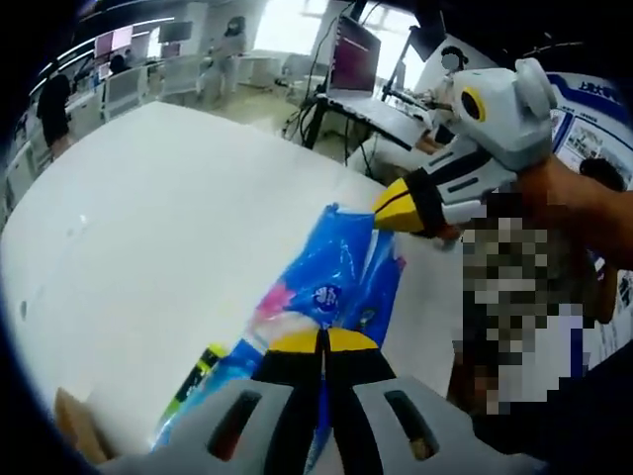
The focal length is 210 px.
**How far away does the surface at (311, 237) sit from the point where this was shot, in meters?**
0.152

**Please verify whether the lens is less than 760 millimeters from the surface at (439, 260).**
Yep

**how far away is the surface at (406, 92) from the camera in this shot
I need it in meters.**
1.193

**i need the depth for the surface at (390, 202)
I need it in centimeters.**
17.2

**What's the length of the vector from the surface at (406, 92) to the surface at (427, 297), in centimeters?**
154.6

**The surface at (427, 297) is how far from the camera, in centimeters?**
27.0

